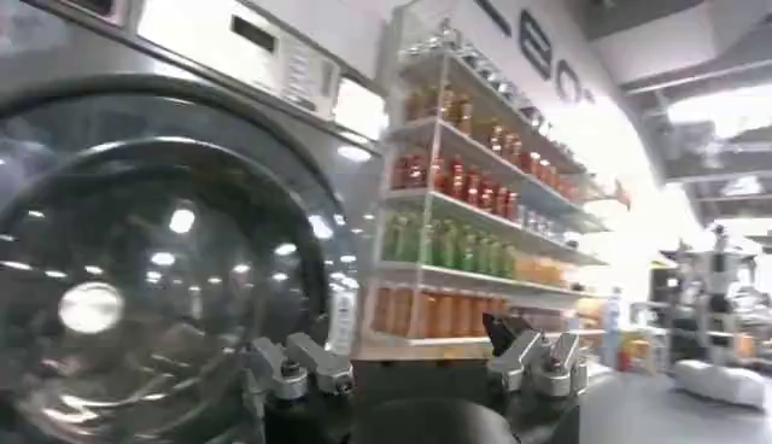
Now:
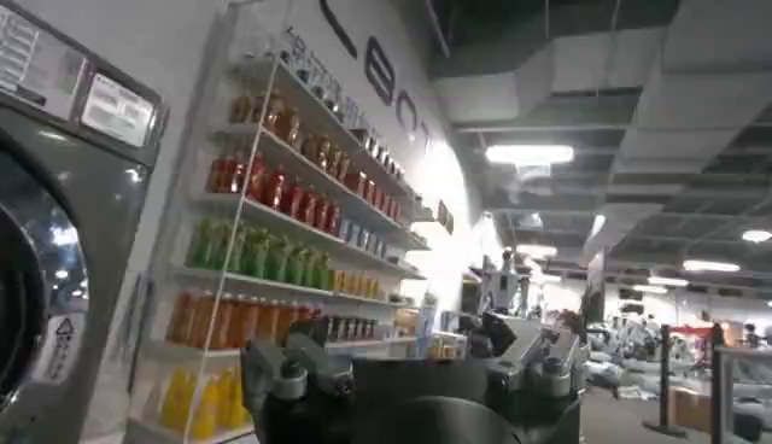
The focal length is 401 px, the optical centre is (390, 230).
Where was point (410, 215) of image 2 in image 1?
[586, 194]
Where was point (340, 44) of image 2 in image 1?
[493, 24]
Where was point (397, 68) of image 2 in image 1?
[552, 36]
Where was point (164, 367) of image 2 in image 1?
[375, 353]
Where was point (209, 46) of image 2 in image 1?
[380, 54]
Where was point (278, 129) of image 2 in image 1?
[451, 120]
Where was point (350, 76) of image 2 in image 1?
[505, 56]
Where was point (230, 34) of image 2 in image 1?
[398, 38]
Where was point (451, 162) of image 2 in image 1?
[625, 129]
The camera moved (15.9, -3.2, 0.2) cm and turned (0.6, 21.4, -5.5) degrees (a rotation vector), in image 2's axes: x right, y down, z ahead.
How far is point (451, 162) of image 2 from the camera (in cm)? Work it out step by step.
Match in image 1: (625, 129)
Lens distortion: small
Without the rotation = (625, 129) rotated by (-0.6, -21.4, 5.5) degrees = (460, 160)
Disparity in x = 460 − 451 = 9 px, too small to triangulate
Depth ≈ 600.3 cm
